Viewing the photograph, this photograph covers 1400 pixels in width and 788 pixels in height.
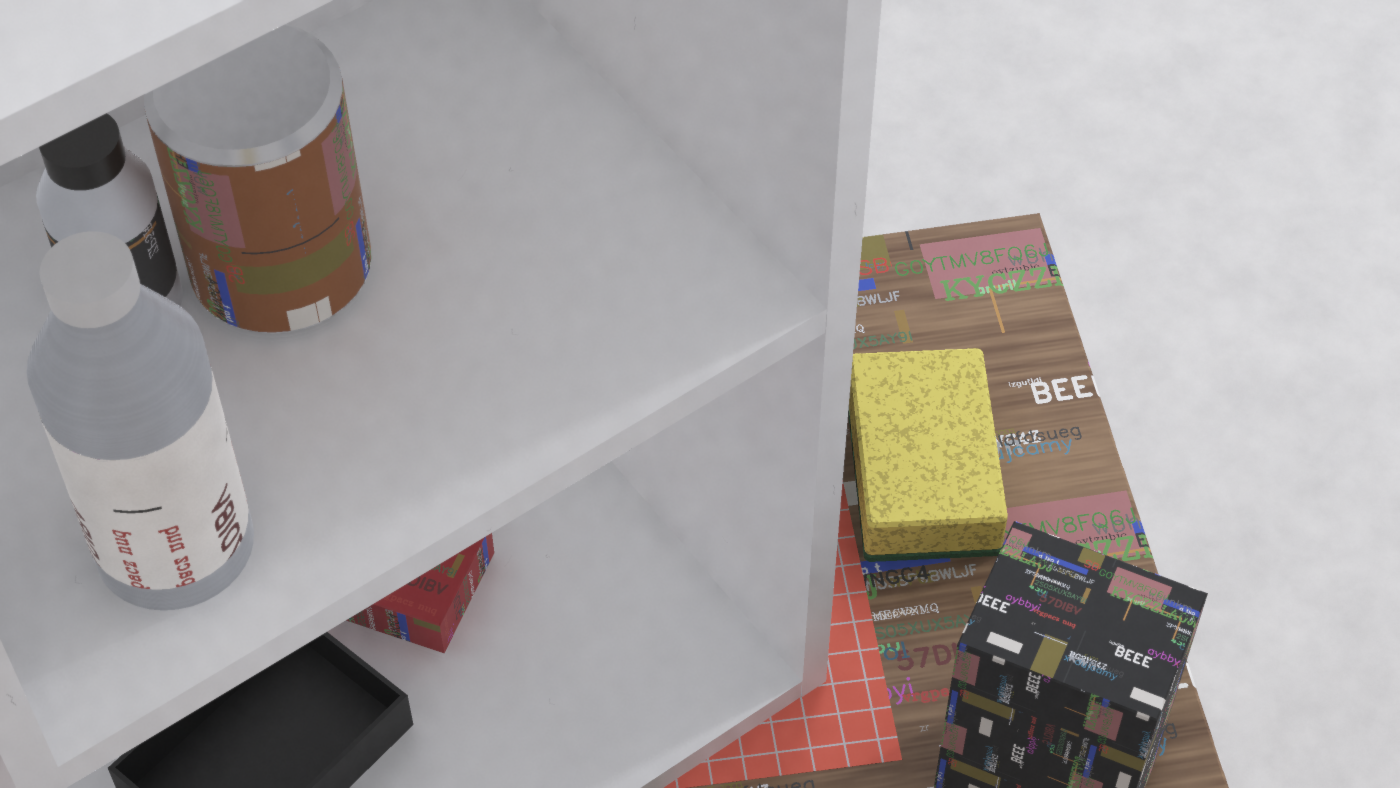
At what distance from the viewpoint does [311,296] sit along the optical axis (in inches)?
38.74

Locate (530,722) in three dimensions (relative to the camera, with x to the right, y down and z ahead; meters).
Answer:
(-0.084, 0.164, 1.243)

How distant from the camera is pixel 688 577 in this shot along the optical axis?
4.240 feet

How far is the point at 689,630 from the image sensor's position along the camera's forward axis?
1274mm

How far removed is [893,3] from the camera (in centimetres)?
279.7

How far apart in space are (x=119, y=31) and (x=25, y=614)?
0.319 meters

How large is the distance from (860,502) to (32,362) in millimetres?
576

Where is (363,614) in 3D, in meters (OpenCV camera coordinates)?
(-0.170, 0.112, 1.264)

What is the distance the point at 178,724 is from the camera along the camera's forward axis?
4.007 feet

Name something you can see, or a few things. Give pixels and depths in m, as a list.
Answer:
- bottle [137, 429]: 0.835 m
- sponge [925, 456]: 1.312 m

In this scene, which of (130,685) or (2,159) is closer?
(2,159)

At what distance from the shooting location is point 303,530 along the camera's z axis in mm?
946

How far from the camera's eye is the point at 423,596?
1252 mm

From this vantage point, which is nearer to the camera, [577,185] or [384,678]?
[577,185]

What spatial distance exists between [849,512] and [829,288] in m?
0.355

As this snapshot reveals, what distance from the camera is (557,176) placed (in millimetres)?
1050

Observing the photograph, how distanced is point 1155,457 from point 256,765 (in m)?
1.386

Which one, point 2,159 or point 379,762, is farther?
point 379,762
